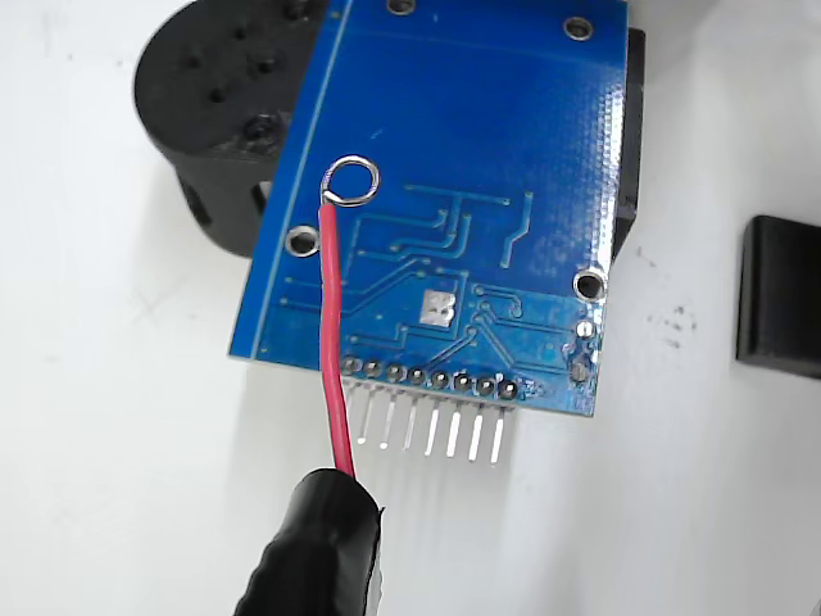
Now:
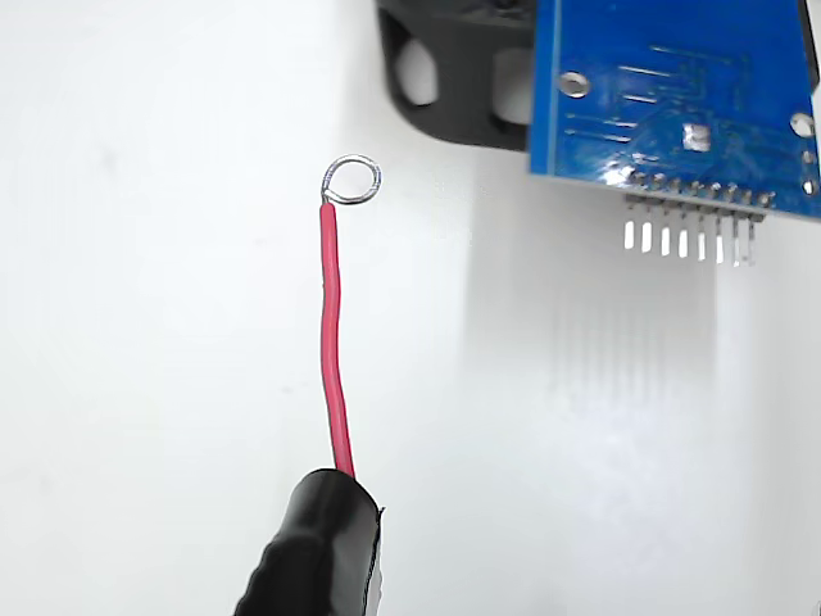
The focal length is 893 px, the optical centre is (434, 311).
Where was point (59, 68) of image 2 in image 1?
out of view
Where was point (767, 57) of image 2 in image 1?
[561, 193]
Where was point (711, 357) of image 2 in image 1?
[498, 517]
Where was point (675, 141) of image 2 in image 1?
[410, 314]
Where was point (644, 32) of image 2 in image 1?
[403, 168]
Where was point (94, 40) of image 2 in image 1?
out of view
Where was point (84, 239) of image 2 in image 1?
out of view
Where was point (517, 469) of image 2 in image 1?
hidden
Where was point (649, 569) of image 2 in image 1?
out of view
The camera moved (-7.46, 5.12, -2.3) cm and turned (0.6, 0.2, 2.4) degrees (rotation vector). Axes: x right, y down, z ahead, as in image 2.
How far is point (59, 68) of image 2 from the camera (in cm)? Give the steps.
In image 1: out of view, so can't triangulate
Estimated depth: about 35.4 cm
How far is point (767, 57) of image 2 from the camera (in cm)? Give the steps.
In image 1: (561, 193)
Lens distortion: too large to triangulate
Estimated depth: about 25.0 cm
